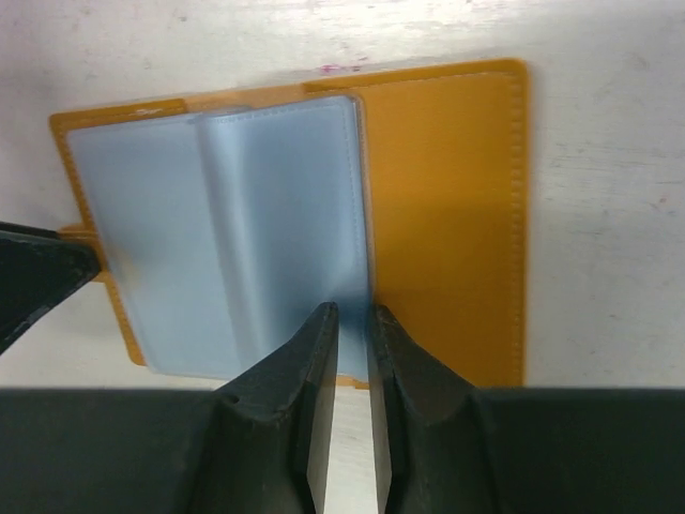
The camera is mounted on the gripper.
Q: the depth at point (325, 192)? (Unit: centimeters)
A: 13.6 centimeters
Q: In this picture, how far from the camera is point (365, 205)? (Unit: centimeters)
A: 13.5 centimeters
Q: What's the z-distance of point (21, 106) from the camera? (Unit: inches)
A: 6.8 inches
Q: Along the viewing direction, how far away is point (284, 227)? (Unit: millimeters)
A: 145 millimeters
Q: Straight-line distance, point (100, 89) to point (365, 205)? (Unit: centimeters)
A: 10.1 centimeters
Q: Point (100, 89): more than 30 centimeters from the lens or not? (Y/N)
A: N
